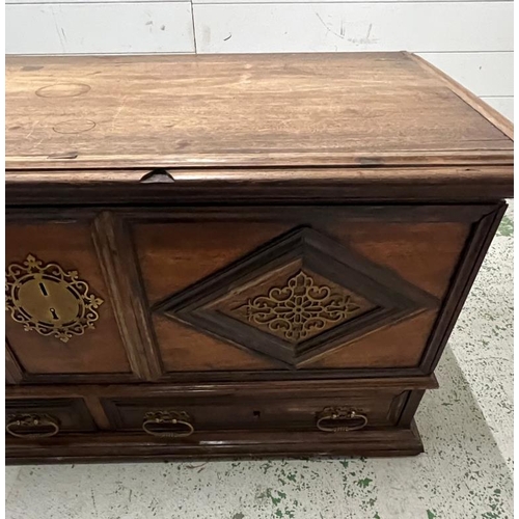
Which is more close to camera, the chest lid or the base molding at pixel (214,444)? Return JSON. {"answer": "chest lid"}
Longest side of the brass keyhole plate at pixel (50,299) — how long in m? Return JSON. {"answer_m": 0.17}
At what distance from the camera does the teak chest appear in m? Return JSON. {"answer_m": 1.26}
